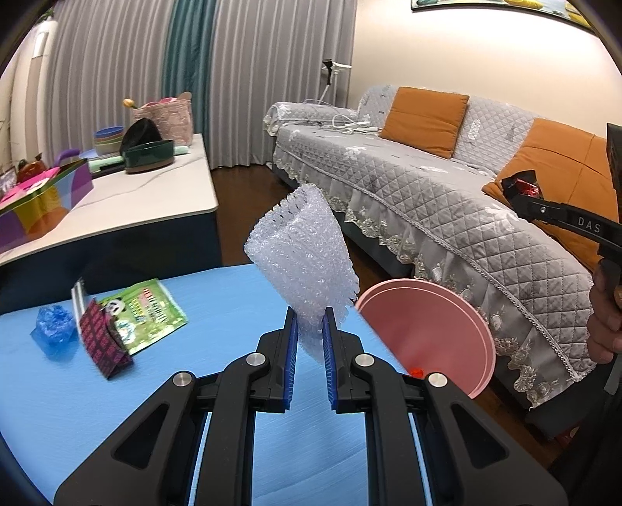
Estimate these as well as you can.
### How much distance separates the camera from pixel column 263, row 425?
A) 167 mm B) 118 mm
A) 167 mm

### How far does the camera sit from the green snack packet near column 148, row 315?
A) 156 mm B) 351 mm C) 234 mm
C) 234 mm

### I'd like the distance from the camera to the blue table near column 170, row 354.
A) 86 mm B) 135 mm C) 210 mm
C) 210 mm

### depth of the white-topped cabinet near column 136, row 202
A) 289 mm B) 440 mm
A) 289 mm

### Of the pink bin near column 420, row 323 and pixel column 169, row 304, which one is farther from the camera?
A) the pink bin near column 420, row 323 B) pixel column 169, row 304
A) the pink bin near column 420, row 323

### Please report the distance between the lens and the grey quilted sofa near column 447, row 202.
A) 519 mm B) 324 mm C) 833 mm
A) 519 mm

### What's the camera's distance to pixel column 356, row 155?
A) 806 mm B) 379 mm
A) 806 mm

